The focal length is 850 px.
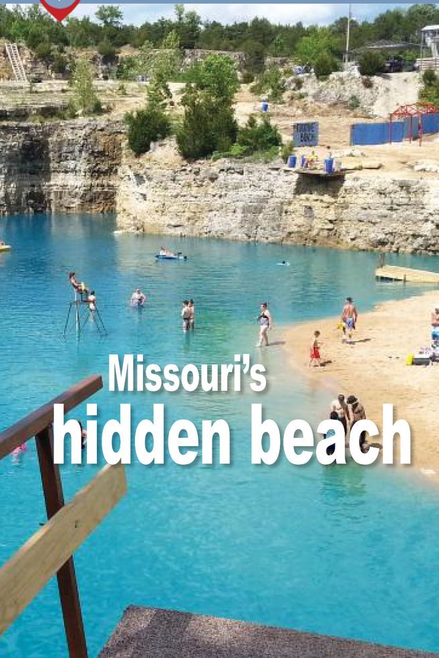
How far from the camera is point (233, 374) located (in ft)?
84.7

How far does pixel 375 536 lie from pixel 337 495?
178 cm

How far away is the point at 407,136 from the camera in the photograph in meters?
62.1

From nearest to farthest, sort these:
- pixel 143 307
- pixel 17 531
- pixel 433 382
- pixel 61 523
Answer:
pixel 61 523
pixel 17 531
pixel 433 382
pixel 143 307

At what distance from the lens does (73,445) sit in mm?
17363

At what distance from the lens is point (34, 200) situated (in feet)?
247

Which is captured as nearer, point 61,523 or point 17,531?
point 61,523

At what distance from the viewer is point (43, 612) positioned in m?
13.8

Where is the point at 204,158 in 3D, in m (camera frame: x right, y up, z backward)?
(-1.10, 12.14, -60.78)

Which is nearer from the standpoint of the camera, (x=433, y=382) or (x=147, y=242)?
(x=433, y=382)

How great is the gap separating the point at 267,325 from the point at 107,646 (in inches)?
872

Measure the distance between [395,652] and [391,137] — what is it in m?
57.7

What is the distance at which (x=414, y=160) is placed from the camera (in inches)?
2103

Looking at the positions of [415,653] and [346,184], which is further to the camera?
[346,184]

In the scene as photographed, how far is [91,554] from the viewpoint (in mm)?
15399

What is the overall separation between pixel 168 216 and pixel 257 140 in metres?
8.24

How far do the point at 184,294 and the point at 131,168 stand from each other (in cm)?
2696

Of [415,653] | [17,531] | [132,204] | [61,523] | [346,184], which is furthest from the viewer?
[132,204]

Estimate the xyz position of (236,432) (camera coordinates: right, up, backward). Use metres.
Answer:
(0.41, -2.57, -21.09)

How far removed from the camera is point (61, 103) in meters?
77.8

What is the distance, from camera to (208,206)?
58021 mm

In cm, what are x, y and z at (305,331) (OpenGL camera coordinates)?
(318, -9, -3145)

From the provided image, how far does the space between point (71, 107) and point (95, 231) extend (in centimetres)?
2062
